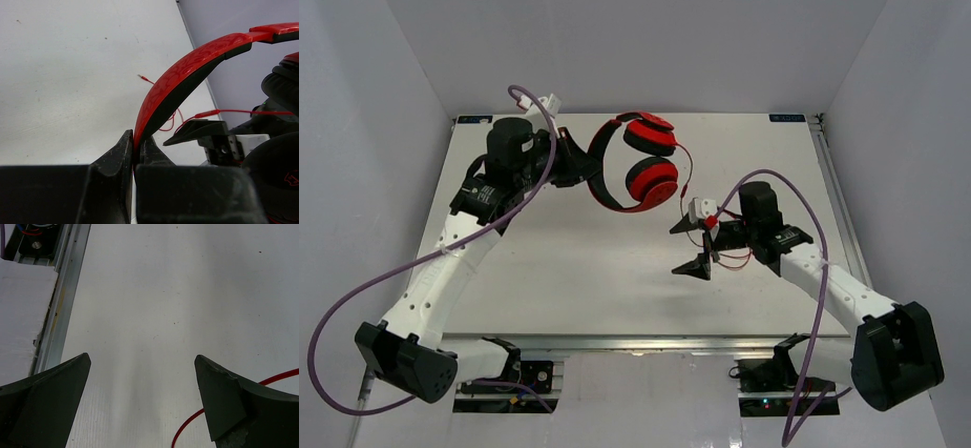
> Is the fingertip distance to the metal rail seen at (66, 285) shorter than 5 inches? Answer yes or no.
no
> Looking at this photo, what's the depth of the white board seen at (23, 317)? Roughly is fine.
approximately 13 inches
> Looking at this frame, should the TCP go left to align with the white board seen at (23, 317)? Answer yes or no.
yes
